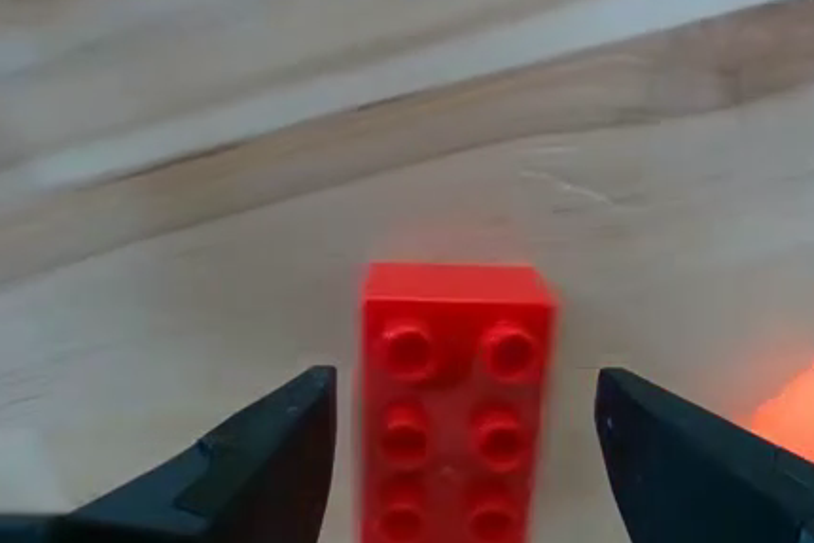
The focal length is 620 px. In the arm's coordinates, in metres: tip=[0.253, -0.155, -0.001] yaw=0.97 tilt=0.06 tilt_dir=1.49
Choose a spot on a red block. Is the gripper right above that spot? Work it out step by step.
Red block: at (459, 316)
Going straight down, the gripper lands at: (479, 398)
Offset right in the picture ≈ -0.004 m
Offset up in the picture ≈ 0.019 m
Picture right, in the arm's axes = (cos(yaw), sin(yaw)) = (cos(0.97), sin(0.97)) = (0.565, 0.825)
Picture up, in the arm's axes = (-sin(yaw), cos(yaw)) = (-0.825, 0.565)
Move = offset right * picture right + offset up * picture up = -0.004 * (0.565, 0.825) + 0.019 * (-0.825, 0.565) = (-0.018, 0.007) m
Goal = tip + move = (0.253, -0.155) + (-0.018, 0.007) = (0.235, -0.148) m
Length of the move = sqrt((-0.018)^2 + 0.007^2) = 0.019 m
Lined up (within 0.02 m)? 0.019 < 0.02, so yes
